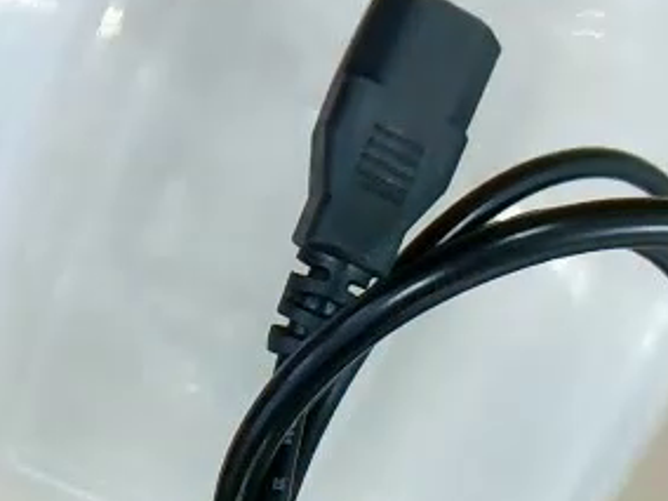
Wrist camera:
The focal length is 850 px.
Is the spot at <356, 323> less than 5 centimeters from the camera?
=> No.
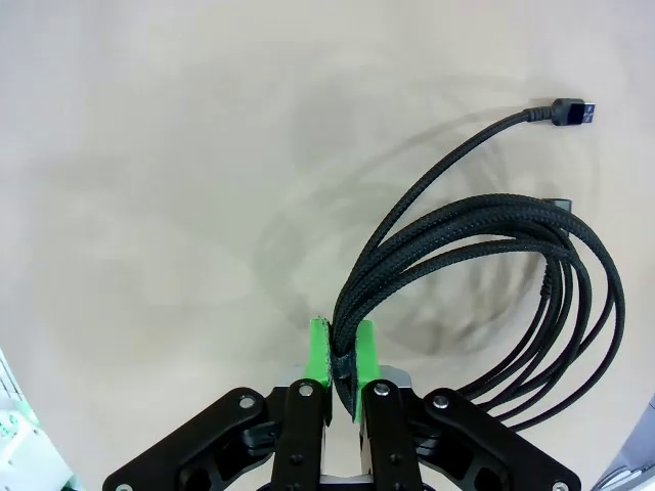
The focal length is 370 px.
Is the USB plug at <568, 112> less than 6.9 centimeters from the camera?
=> No.
